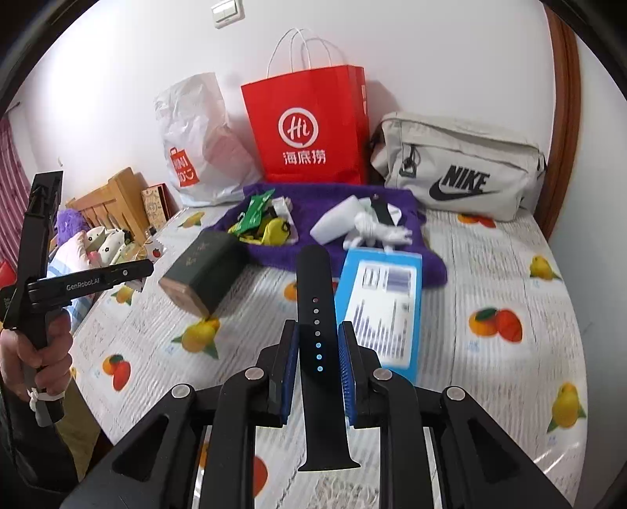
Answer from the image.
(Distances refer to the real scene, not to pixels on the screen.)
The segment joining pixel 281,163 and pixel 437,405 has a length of 522 mm.
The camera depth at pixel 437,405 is 66 mm.
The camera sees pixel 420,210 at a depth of 434 mm.
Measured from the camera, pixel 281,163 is 493 mm away.
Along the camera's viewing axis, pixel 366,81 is 411 mm out.
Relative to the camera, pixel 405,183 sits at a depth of 418 mm.
